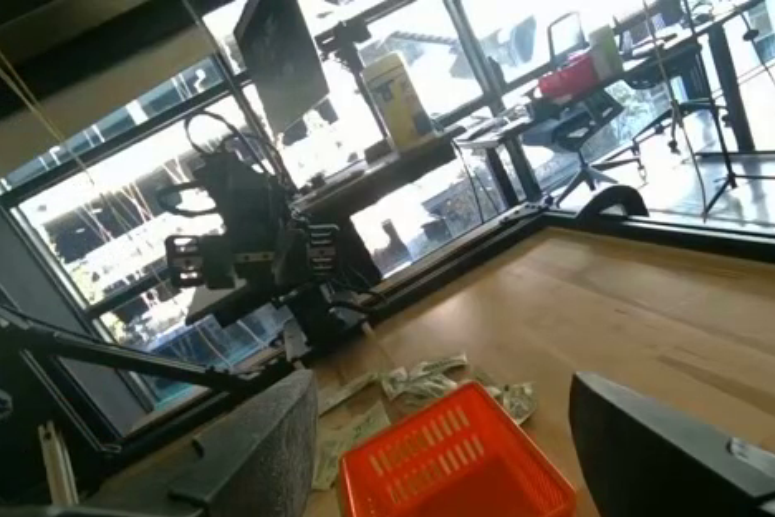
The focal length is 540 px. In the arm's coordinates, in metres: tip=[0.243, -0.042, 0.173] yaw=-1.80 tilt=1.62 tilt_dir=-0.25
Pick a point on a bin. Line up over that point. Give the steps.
Bin: pixel (459, 494)
Going straight down, the gripper lands: below the image
Error right in the image: about -0.059 m
Error up in the image: about 0.211 m
Image right, in the arm's axes = (cos(yaw), sin(yaw)) = (cos(-1.80), sin(-1.80)) = (-0.227, -0.974)
Image up, in the arm's axes = (-sin(yaw), cos(yaw)) = (0.974, -0.227)
Move = error right * image right + error up * image up = -0.059 * (-0.227, -0.974) + 0.211 * (0.974, -0.227) = (0.219, 0.010) m
New position = tip + move = (0.243, -0.042) + (0.219, 0.010) = (0.462, -0.032) m
Distance to move = sqrt(0.219^2 + 0.010^2) = 0.219 m
Lined up to begin with (within 0.02 m)? 0.219 >= 0.02, so no
